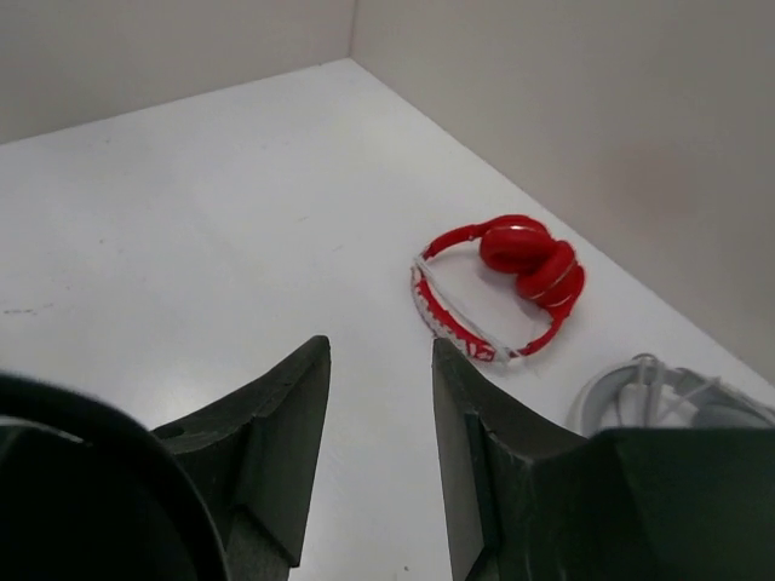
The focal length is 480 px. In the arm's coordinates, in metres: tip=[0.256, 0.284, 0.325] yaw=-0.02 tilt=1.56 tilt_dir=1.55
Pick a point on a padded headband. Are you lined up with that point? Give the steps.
Padded headband: pixel (517, 247)
Going straight down, the gripper lands at: (329, 550)
Offset right in the picture ≈ 0.182 m
Offset up in the picture ≈ 0.305 m
Picture right, in the arm's axes = (cos(yaw), sin(yaw)) = (cos(-0.02), sin(-0.02)) = (1.000, -0.020)
Picture up, in the arm's axes = (-sin(yaw), cos(yaw)) = (0.020, 1.000)
Move = offset right × picture right + offset up × picture up = 0.182 × (1.000, -0.020) + 0.305 × (0.020, 1.000) = (0.188, 0.301) m
Target = tip + move = (0.256, 0.284) + (0.188, 0.301) = (0.444, 0.585) m
Distance to move = √(0.188² + 0.301²) = 0.355 m
Lined up (within 0.02 m)? 0.355 ≥ 0.02, so no
